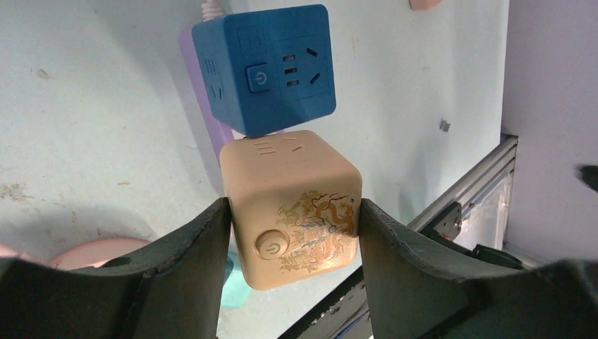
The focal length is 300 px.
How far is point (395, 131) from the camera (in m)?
0.368
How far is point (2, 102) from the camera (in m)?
0.163
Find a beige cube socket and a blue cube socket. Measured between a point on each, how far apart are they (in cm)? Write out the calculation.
Beige cube socket: pixel (291, 180), depth: about 12.3 cm
Blue cube socket: pixel (264, 51), depth: about 14.7 cm
Offset in the image plane: about 6.3 cm
Depth offset = 14.7 - 12.3 = 2.4 cm
Straight-line distance = sqrt(offset in the image plane^2 + depth offset^2) = sqrt(6.3^2 + 2.4^2) = 6.7 cm
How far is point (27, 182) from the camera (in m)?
0.178
